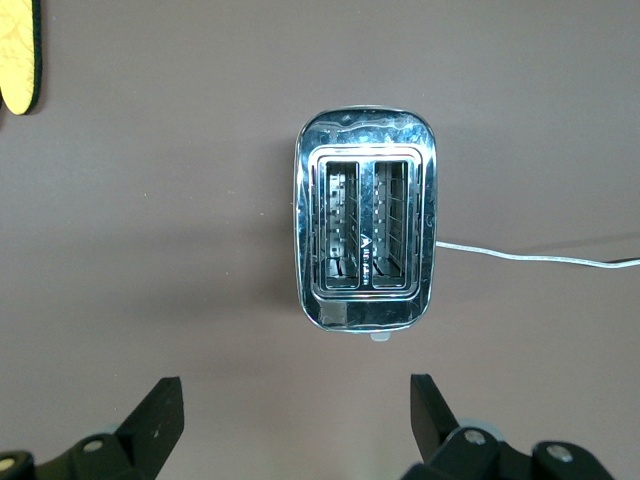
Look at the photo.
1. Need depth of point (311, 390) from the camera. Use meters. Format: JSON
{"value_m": 0.647}
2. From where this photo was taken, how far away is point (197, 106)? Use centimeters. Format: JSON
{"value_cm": 57.4}
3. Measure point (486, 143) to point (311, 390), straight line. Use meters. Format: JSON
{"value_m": 0.484}
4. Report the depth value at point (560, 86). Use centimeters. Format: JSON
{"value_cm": 57.1}
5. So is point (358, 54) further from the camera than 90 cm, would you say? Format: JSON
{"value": false}
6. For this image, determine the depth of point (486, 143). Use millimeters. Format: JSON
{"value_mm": 584}
